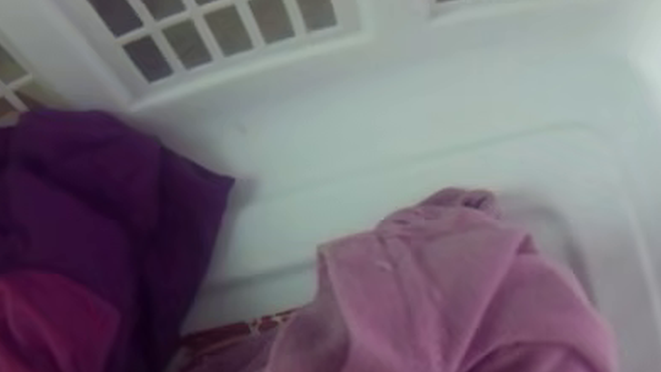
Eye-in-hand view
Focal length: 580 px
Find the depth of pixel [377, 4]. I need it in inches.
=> 10.2in.
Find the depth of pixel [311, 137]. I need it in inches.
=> 11.5in.
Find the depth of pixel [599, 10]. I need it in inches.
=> 10.8in.
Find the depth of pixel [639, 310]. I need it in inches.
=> 10.0in.
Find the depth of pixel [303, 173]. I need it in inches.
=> 11.4in.
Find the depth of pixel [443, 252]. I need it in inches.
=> 6.0in.
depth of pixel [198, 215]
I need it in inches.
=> 10.8in.
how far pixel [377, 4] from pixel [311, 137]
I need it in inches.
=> 2.9in.
